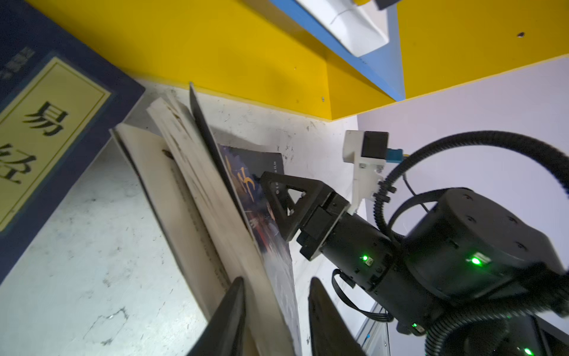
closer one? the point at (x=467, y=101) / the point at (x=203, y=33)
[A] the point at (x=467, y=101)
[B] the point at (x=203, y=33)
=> [B] the point at (x=203, y=33)
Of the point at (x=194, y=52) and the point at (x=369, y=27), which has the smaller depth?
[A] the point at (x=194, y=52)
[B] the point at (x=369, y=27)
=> [B] the point at (x=369, y=27)
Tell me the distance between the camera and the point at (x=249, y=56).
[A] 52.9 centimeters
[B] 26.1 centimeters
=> [B] 26.1 centimeters
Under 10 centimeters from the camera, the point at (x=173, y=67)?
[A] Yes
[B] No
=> [B] No
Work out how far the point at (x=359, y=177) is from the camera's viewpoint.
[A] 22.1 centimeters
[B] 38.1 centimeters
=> [A] 22.1 centimeters
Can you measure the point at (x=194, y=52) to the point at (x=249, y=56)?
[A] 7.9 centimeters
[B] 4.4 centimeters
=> [A] 7.9 centimeters
